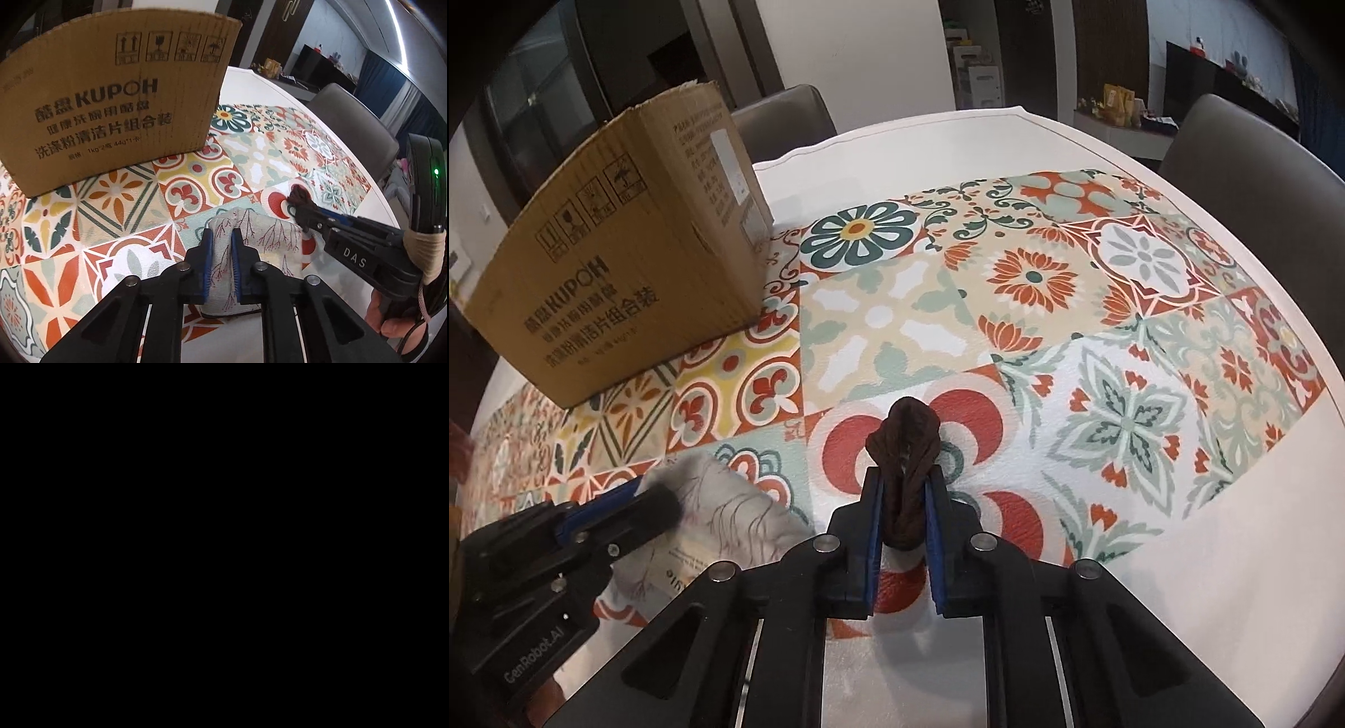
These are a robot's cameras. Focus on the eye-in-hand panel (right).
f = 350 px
Straight-line distance, the mat @ (1095, 335) to the box @ (628, 262) (centimetres)? Reply in plain English.
Answer: Just about 25 cm.
Guess how far the point at (1123, 401) is from the lens. Report lengths in centimetres. Reply in plain English.
Answer: That's 13 cm.
Give the depth of the box @ (628, 262) relative to the camera. Report lengths in centimetres. Reply in plain English.
Answer: It's 13 cm away.
how far the point at (824, 281) from the point at (763, 406)
Report lengths in centimetres. Reply in plain English.
Answer: Around 9 cm, point to point.
Give me the range from the camera to the mat @ (1095, 335). Report lengths in centimetres. Reply in plain English.
Answer: It's about 15 cm away.
